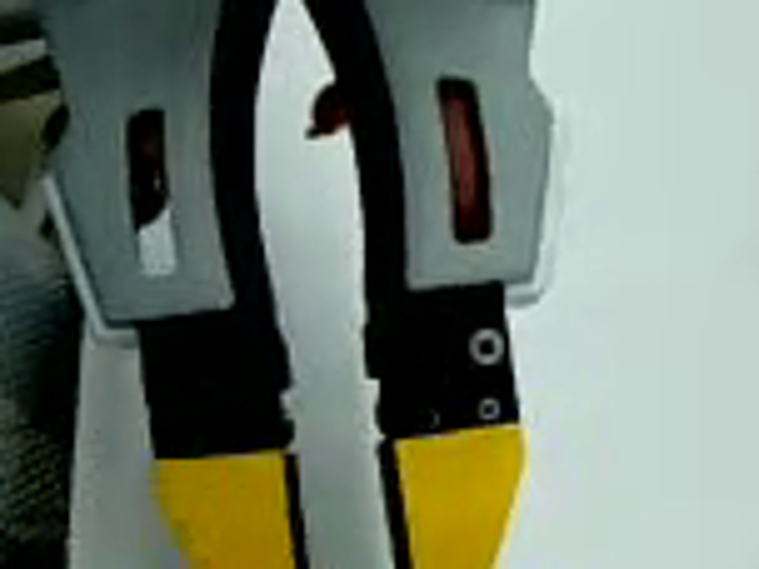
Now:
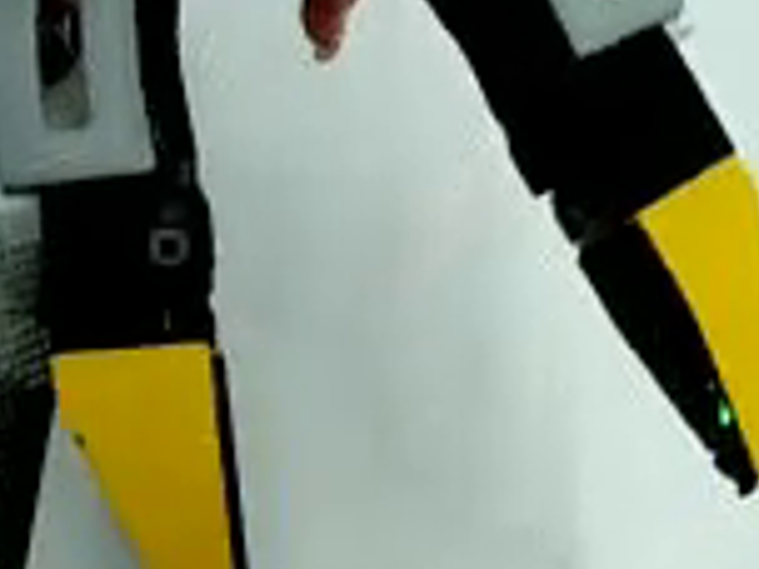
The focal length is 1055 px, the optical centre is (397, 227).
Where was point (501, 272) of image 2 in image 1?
hidden
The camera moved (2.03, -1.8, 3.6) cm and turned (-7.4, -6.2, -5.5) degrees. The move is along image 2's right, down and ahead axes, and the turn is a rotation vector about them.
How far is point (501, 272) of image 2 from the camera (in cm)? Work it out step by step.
In image 1: hidden, so can't triangulate
Estimated depth ≈ 26.0 cm
